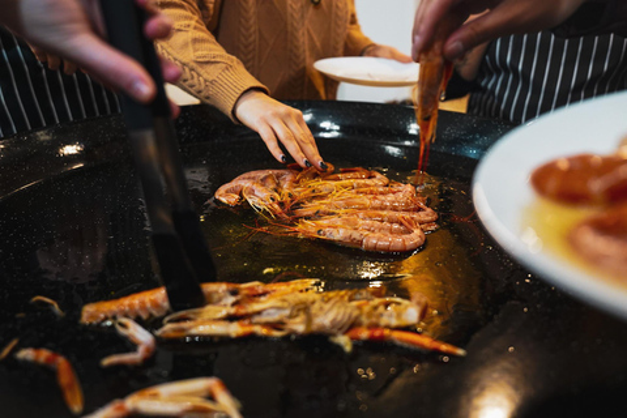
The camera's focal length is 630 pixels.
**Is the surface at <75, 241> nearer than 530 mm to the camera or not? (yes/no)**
no

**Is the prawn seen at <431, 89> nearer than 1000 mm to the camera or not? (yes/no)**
yes

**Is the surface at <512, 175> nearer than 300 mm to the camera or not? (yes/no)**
no

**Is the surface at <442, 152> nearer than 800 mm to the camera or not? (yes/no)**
no

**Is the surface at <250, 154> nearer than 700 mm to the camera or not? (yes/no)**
no

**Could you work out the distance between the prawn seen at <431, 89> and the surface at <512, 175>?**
23.4 cm

